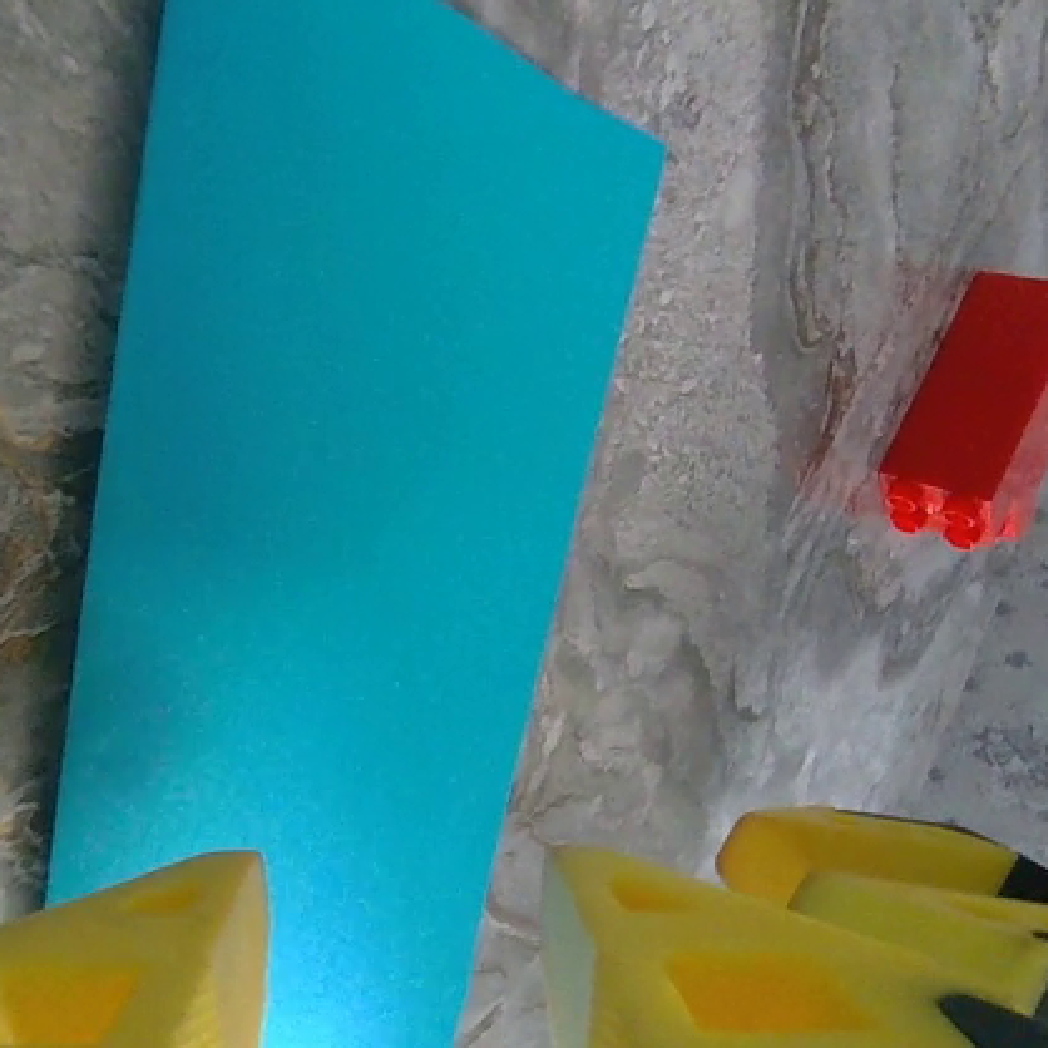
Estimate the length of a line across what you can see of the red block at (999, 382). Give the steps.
Real span ≈ 8.4 cm
Opposite edges: (940, 532), (1041, 278)
Apparent span = √((1041 - 940)² + (532 - 278)²) = 273 px
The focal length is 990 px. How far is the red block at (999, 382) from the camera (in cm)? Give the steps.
Distance from the camera = focal length × real span / apparent span = 990 × 8.4 / 273 = 30.5 cm
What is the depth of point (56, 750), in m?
0.10
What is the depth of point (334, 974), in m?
0.15
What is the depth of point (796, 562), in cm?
26.7
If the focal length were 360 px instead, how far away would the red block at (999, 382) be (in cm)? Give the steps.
Distance from the camera = focal length × real span / apparent span = 360 × 8.4 / 273 = 11.1 cm
